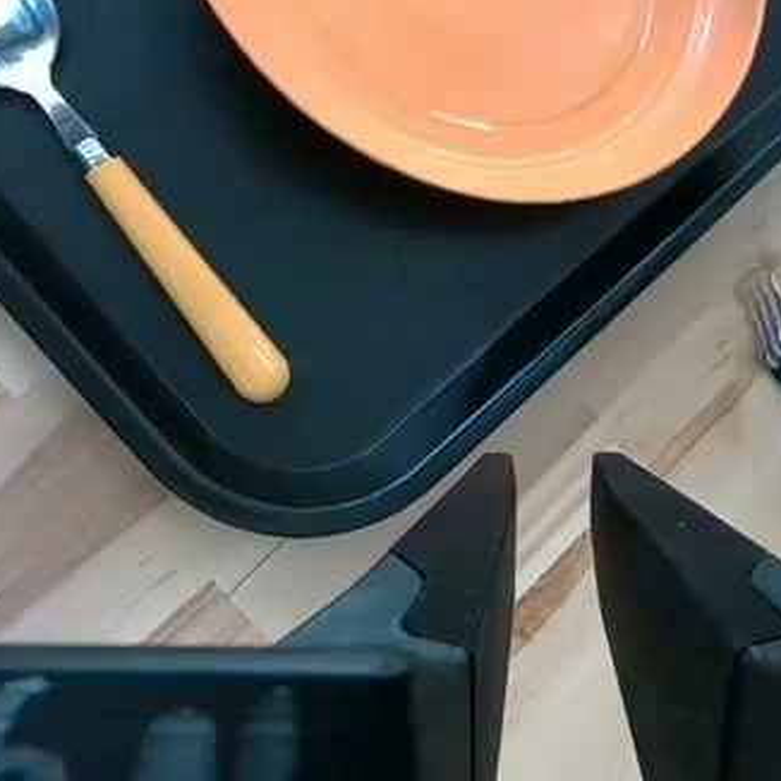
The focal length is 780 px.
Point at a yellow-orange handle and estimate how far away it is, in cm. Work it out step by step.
Location: (226, 327)
Endpoints: (103, 164), (277, 396)
Span in the image = √((277 - 103)² + (396 - 164)²) = 290 px
Real span ≈ 9.8 cm
Distance from the camera = focal length × real span / span in the image = 780 × 9.8 / 290 = 26.4 cm
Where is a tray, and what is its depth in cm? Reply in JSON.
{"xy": [427, 293], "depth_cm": 30.8}
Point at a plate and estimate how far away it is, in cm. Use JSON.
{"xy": [518, 51], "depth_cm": 32.7}
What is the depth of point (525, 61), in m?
0.328
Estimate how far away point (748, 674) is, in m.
0.058
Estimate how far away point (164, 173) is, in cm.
27.6
